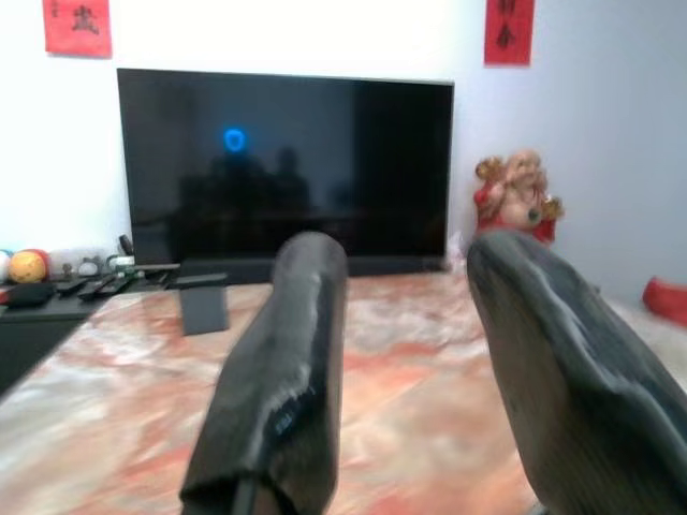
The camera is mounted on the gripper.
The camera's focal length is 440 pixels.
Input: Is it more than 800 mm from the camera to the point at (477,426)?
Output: nope
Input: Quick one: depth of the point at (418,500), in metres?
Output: approx. 0.314 m
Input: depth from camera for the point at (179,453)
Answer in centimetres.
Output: approx. 36.7 cm
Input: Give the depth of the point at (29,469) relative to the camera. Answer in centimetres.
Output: approx. 35.0 cm
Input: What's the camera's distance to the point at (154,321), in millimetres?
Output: approx. 674 mm
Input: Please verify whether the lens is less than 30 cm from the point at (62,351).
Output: nope
